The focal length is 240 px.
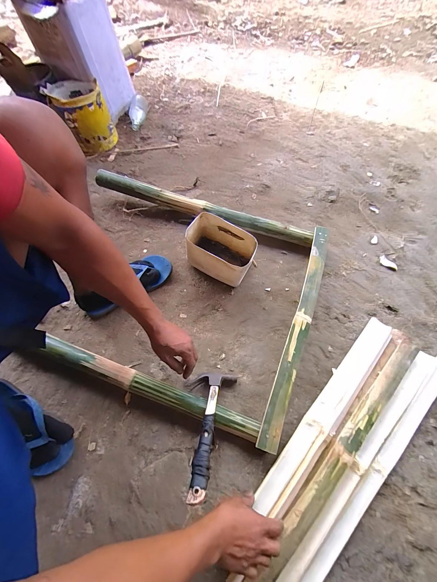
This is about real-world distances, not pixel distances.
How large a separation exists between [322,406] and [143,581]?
1.416 feet

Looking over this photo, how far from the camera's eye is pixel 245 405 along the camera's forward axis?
1.901ft

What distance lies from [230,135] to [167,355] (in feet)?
2.957

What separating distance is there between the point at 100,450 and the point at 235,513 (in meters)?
0.338

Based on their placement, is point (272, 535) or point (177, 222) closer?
point (272, 535)

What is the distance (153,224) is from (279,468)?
74.4 cm

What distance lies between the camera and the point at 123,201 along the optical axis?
84.1 centimetres

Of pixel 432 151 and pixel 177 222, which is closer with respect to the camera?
pixel 177 222

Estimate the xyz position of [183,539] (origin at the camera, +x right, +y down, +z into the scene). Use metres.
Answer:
(-0.048, 0.337, 0.325)

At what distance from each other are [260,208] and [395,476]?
2.513 feet

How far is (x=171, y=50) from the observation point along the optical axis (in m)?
1.376

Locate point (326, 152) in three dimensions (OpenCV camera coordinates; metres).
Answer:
(0.420, -0.537, 0.931)

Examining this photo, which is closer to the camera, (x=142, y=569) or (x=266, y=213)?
(x=142, y=569)

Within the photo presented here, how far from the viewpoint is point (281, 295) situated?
2.275 ft

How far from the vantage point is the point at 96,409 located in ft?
1.938

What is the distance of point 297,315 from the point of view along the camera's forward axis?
0.608 metres

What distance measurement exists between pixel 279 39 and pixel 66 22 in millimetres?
1301

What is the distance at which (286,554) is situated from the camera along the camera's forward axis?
43.5 cm

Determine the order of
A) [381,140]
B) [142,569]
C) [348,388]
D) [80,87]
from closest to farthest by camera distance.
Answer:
[142,569] → [348,388] → [80,87] → [381,140]

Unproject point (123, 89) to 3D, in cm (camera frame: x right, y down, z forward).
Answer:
(-40.4, -86.0, 102.2)

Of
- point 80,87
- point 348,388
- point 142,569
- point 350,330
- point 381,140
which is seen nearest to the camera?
point 142,569

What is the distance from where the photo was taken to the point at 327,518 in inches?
18.96

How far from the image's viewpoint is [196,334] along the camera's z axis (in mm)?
656
